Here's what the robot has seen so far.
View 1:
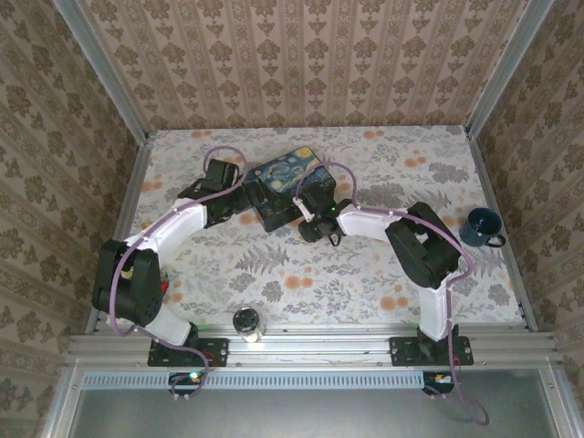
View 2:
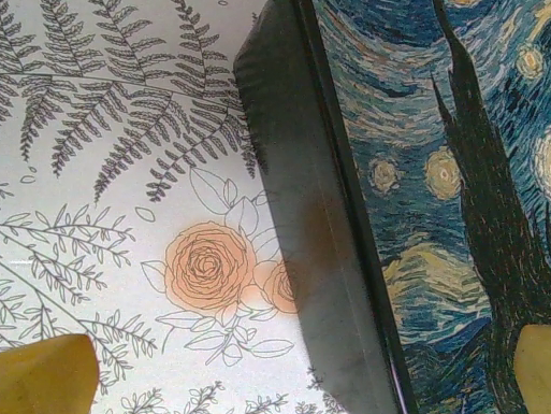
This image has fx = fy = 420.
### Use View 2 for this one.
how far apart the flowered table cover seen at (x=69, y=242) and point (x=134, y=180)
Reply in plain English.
The real-world distance between the flowered table cover seen at (x=69, y=242) and point (x=134, y=180) is approximately 36 mm.

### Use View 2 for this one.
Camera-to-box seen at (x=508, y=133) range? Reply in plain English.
The depth of the box seen at (x=508, y=133) is 135 mm.

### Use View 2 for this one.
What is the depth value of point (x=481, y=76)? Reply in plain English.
The range from the camera to point (x=481, y=76) is 132 mm.

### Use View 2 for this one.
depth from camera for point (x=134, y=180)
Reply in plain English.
The distance from the camera to point (x=134, y=180) is 182 mm.

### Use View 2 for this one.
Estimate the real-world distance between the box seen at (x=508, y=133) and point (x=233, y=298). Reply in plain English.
Measured point to point, the box seen at (x=508, y=133) and point (x=233, y=298) are 131 mm apart.

